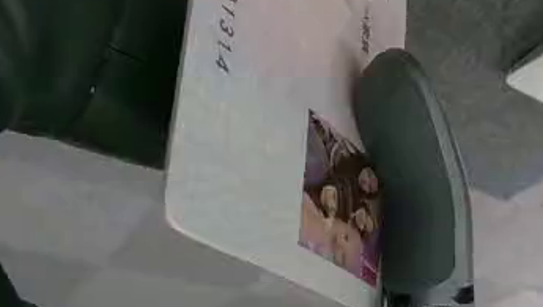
Operator: Which is nearer to us in this shot, point column 490, row 210 or point column 476, row 54?
Robot: point column 476, row 54
Operator: Depth reading at point column 513, row 59?
Robot: 5.0 feet
Operator: Is point column 269, row 303 more than 5 feet from where the picture was taken?
Robot: yes
Operator: Of point column 13, row 199 and point column 159, row 299, which is a longer way from the camera?
Robot: point column 159, row 299
Operator: Does point column 63, row 167 sit beyond the 10 feet mark from the camera?
Robot: no
Operator: How much distance lies between point column 159, row 299 and point column 269, row 303, point to point?
Robot: 1.4 feet
